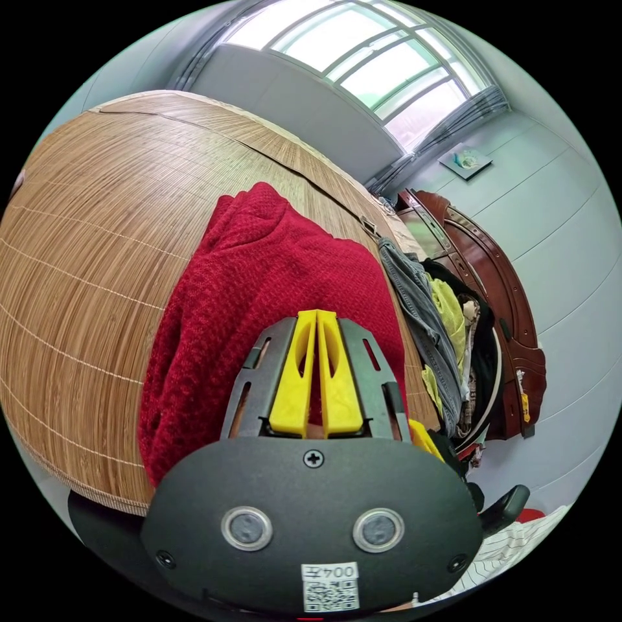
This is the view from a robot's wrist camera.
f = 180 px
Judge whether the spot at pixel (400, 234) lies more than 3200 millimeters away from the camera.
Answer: no
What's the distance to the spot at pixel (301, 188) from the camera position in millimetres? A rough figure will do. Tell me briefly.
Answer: From where the picture was taken, the spot at pixel (301, 188) is about 518 millimeters away.
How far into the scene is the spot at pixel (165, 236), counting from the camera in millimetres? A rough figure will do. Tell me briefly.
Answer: The spot at pixel (165, 236) sits 181 millimeters from the camera.
